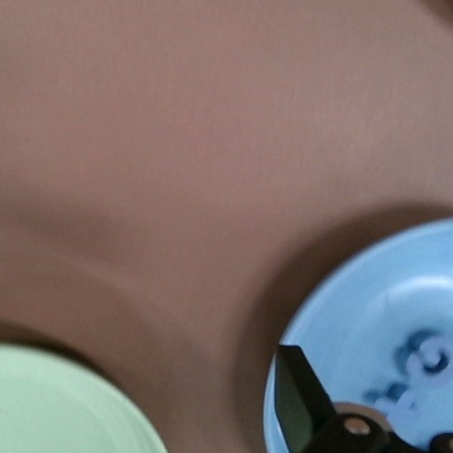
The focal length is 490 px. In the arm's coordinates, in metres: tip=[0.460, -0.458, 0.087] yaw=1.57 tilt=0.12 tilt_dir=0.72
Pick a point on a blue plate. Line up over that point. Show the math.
Blue plate: at (433, 330)
Spot straight below the gripper: (129, 274)
Gap right in the picture ≈ 0.165 m
Gap up in the picture ≈ -0.035 m
Picture right, in the arm's axes = (cos(yaw), sin(yaw)) = (cos(1.57), sin(1.57)) = (0.001, 1.000)
Picture up, in the arm's axes = (-sin(yaw), cos(yaw)) = (-1.000, 0.001)
Move = gap right × picture right + gap up × picture up = 0.165 × (0.001, 1.000) + (-0.035) × (-1.000, 0.001) = (0.035, 0.165) m
Goal = tip + move = (0.460, -0.458) + (0.035, 0.165) = (0.495, -0.293) m
Length of the move = √(0.035² + 0.165²) = 0.169 m
Lined up before the move (within 0.02 m)? 0.169 ≥ 0.02, so no
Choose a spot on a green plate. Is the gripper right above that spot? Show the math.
Green plate: at (57, 421)
Spot straight below the gripper: (129, 274)
Gap right in the picture ≈ -0.043 m
Gap up in the picture ≈ -0.082 m
Picture right, in the arm's axes = (cos(yaw), sin(yaw)) = (cos(1.57), sin(1.57)) = (0.001, 1.000)
Picture up, in the arm's axes = (-sin(yaw), cos(yaw)) = (-1.000, 0.001)
Move = gap right × picture right + gap up × picture up = -0.043 × (0.001, 1.000) + (-0.082) × (-1.000, 0.001) = (0.082, -0.043) m
Goal = tip + move = (0.460, -0.458) + (0.082, -0.043) = (0.542, -0.501) m
Length of the move = √(0.082² + (-0.043)²) = 0.093 m
Lined up (within 0.02 m)? 0.093 ≥ 0.02, so no
